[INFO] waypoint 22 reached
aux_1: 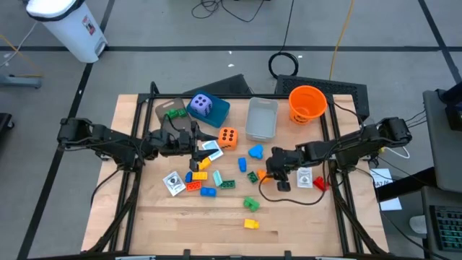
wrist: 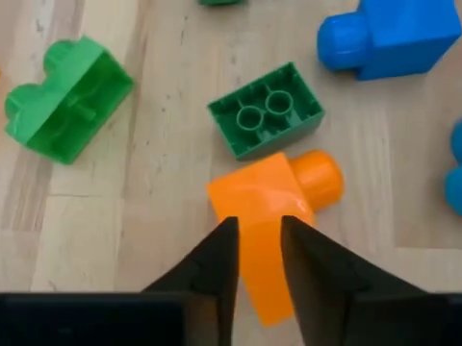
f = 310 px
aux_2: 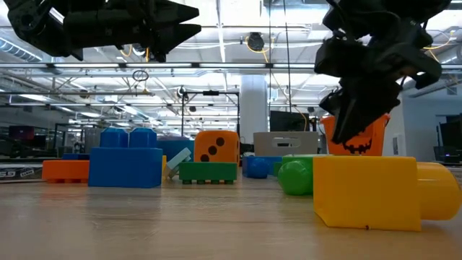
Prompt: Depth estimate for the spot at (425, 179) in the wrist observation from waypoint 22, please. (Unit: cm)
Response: 15.6

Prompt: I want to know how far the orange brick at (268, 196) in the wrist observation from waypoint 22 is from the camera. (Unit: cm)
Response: 13.1

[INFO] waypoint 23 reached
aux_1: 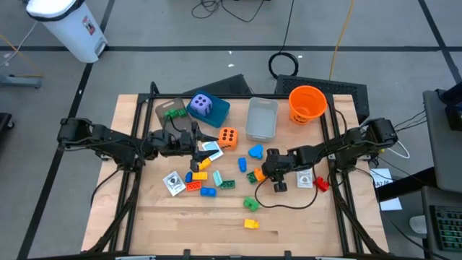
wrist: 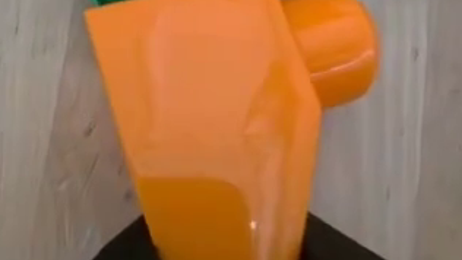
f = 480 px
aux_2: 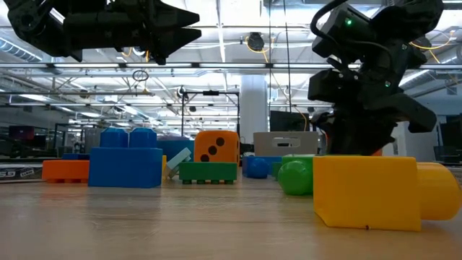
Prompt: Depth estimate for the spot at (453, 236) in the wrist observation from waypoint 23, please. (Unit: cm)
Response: 12.6

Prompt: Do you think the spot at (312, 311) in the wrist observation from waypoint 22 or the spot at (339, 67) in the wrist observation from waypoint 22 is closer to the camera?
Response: spot at (312, 311) in the wrist observation from waypoint 22

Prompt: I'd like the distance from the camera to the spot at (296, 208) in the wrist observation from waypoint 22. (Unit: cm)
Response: 12.9

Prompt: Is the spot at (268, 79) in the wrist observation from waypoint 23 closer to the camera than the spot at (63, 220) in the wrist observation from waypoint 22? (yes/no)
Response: yes

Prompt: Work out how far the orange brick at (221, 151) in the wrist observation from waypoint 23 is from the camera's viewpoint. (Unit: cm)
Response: 7.9

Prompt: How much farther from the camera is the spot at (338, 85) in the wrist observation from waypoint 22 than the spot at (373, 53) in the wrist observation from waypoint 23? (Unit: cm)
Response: 7.6

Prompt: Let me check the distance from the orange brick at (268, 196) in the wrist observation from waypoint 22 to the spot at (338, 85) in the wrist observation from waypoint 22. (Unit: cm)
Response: 8.4

